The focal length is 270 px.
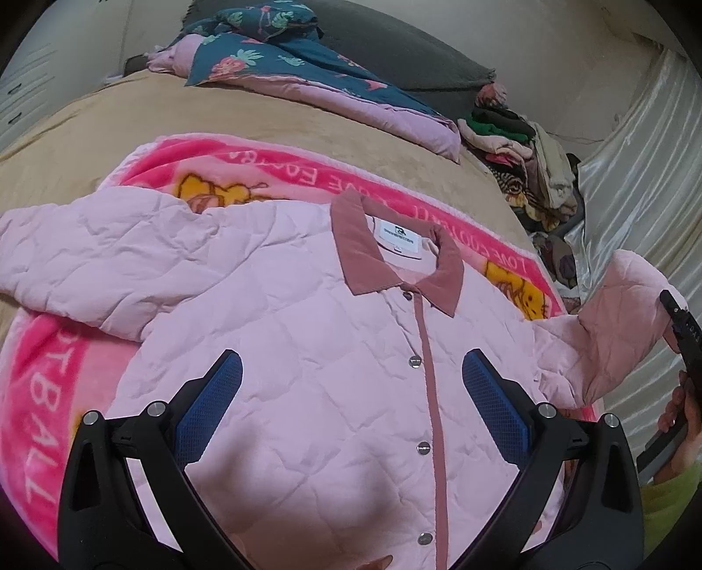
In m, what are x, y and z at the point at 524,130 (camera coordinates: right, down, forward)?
(1.114, -0.959, 1.278)

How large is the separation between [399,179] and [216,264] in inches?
22.67

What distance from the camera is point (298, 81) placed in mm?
799

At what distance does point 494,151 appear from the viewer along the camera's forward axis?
50.91 inches

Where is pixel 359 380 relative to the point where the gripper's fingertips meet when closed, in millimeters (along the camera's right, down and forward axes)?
(9, 64, 120)

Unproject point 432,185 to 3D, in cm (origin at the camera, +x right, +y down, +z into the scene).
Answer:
(24.9, -28.5, 76.6)

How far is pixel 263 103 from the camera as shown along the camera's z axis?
2.487 ft

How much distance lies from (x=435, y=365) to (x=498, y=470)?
0.521 ft

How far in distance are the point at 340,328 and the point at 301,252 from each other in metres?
0.105

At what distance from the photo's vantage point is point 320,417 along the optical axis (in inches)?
8.22

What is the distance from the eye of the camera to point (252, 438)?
0.571 ft

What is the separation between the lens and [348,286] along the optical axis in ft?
1.059

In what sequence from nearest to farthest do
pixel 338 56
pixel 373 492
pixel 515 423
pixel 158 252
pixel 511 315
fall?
1. pixel 515 423
2. pixel 373 492
3. pixel 158 252
4. pixel 511 315
5. pixel 338 56

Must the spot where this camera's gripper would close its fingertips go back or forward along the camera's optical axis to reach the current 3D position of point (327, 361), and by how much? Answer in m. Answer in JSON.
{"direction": "forward", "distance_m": 0.120}

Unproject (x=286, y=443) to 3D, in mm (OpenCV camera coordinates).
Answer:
(-51, 131, 182)

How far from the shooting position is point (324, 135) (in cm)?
71.9

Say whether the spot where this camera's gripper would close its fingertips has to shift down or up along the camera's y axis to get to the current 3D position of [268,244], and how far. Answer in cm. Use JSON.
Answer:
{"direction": "up", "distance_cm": 7.5}

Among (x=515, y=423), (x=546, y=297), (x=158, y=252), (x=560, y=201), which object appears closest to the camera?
(x=515, y=423)

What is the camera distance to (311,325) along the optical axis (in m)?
0.270

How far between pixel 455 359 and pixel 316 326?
18.0cm

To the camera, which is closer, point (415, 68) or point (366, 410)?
point (366, 410)

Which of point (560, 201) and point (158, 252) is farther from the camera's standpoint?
point (560, 201)

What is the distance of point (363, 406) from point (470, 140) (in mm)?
1768

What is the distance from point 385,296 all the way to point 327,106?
87.9cm

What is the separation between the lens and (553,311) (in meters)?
0.539

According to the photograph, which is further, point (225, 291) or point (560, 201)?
point (560, 201)

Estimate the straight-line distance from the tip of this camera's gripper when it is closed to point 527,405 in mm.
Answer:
86
